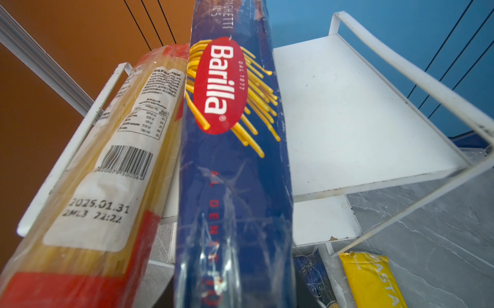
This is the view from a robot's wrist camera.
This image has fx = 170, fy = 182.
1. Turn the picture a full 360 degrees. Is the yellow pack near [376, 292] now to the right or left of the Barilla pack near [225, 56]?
right
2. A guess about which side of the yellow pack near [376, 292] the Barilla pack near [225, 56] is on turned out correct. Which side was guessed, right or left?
left
